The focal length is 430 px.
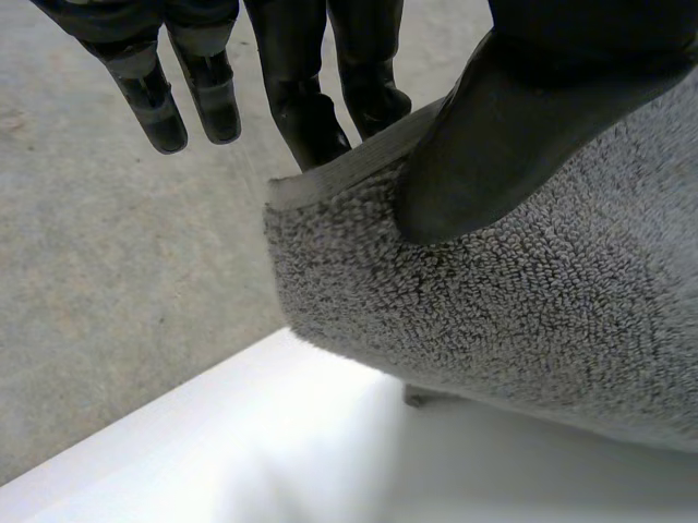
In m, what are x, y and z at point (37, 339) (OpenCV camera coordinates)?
(-0.413, 0.098, 0.560)

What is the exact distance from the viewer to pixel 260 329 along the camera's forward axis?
0.687 metres

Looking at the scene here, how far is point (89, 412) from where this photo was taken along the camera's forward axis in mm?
592

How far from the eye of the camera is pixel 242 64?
2.124 feet

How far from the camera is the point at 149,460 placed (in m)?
0.459

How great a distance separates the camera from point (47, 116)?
1.796 ft

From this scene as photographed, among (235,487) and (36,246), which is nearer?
(235,487)

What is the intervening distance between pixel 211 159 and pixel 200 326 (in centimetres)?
25.2

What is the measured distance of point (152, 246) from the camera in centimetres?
61.2

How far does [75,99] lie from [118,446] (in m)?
0.450

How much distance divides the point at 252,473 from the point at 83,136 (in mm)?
487

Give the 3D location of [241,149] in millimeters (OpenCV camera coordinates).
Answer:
(-166, -177, 656)

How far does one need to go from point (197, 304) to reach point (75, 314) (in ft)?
0.520

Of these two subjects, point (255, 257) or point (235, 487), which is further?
point (255, 257)

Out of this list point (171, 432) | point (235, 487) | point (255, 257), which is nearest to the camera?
point (235, 487)

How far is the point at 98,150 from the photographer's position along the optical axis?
574 millimetres

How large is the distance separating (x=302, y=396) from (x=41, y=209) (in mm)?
421

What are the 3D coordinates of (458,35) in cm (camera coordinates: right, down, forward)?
(20.8, -44.0, 81.3)

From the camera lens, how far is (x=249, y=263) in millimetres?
674

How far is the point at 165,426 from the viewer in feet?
1.710

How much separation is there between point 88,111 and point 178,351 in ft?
1.161

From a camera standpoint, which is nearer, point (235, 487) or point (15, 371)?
point (235, 487)

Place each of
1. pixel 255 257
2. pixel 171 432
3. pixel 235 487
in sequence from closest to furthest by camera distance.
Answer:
1. pixel 235 487
2. pixel 171 432
3. pixel 255 257
